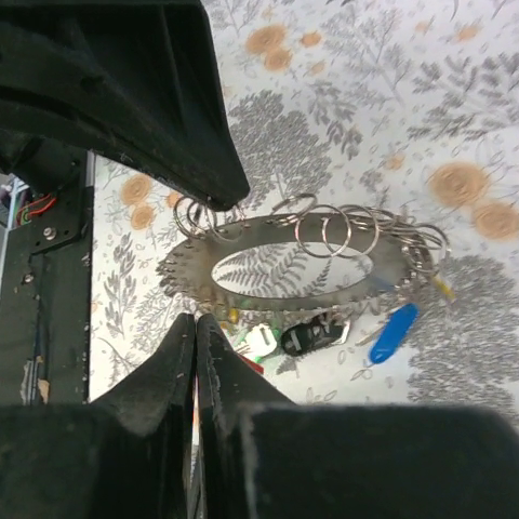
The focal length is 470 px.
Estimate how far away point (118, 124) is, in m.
0.164
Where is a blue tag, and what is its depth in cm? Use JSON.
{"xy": [399, 323], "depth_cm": 31.9}
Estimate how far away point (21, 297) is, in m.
0.502
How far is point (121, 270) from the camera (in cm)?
46.1
